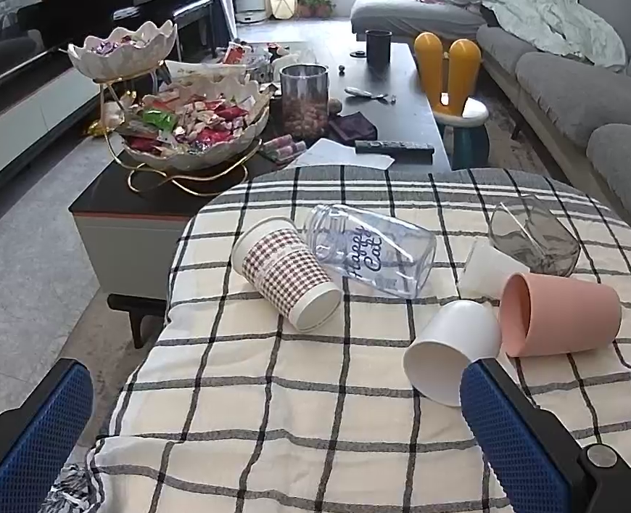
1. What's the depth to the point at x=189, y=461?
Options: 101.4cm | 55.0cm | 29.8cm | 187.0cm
29.8cm
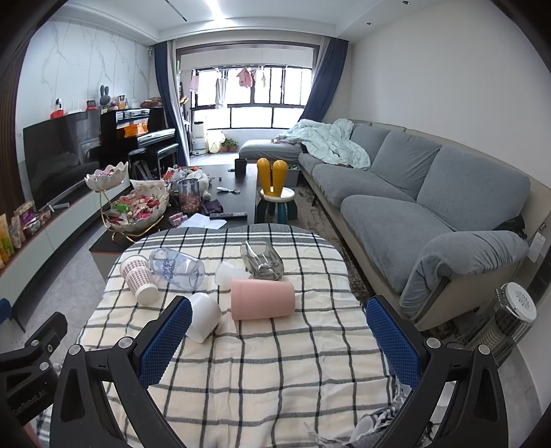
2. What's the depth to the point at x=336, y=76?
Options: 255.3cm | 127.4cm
255.3cm
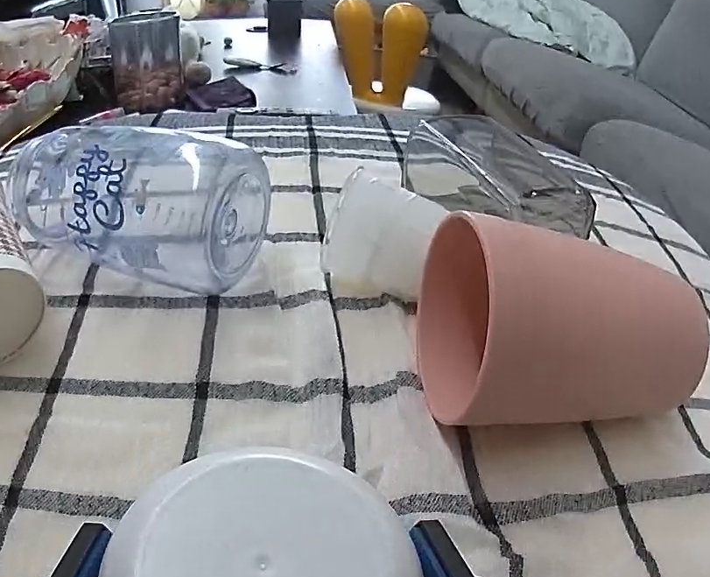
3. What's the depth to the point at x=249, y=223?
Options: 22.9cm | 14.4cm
22.9cm
